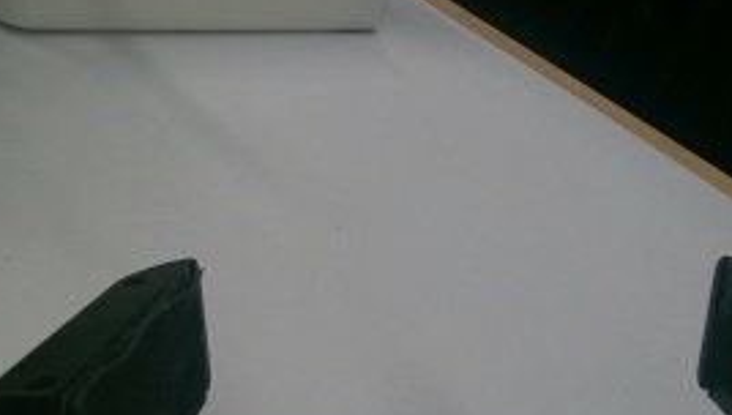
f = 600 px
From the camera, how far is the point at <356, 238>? 0.268 metres
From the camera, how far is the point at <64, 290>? 0.206 metres
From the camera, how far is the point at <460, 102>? 0.418 metres
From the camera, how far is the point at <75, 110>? 0.291 metres
